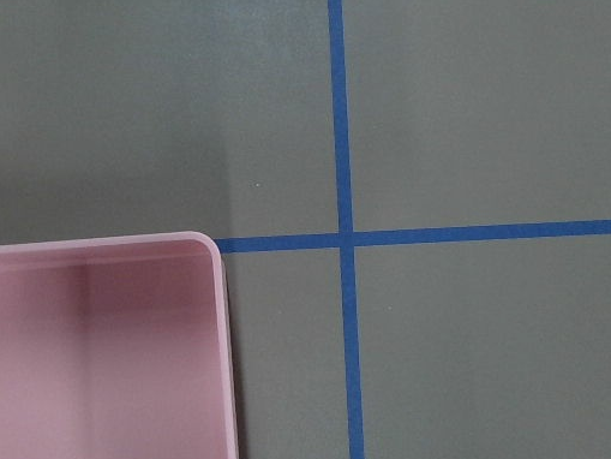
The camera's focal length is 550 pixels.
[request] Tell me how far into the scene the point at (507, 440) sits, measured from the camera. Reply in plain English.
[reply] In camera coordinates, the point at (507, 440) has a depth of 38.6 cm.
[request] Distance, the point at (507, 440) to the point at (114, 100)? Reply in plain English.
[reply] The distance of the point at (507, 440) from the point at (114, 100) is about 36.2 cm.
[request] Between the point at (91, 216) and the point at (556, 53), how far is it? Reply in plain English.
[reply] A string stretched from the point at (556, 53) to the point at (91, 216) would measure 34.9 cm.
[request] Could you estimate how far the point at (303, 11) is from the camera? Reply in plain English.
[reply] The range from the camera to the point at (303, 11) is 39.5 cm.
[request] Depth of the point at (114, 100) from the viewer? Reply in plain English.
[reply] The estimated depth of the point at (114, 100) from the camera is 38.8 cm.
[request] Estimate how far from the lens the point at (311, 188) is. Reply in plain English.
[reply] The picture puts the point at (311, 188) at a depth of 38.9 cm.
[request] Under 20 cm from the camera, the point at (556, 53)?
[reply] no
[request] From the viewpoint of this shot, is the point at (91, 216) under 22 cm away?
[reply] no
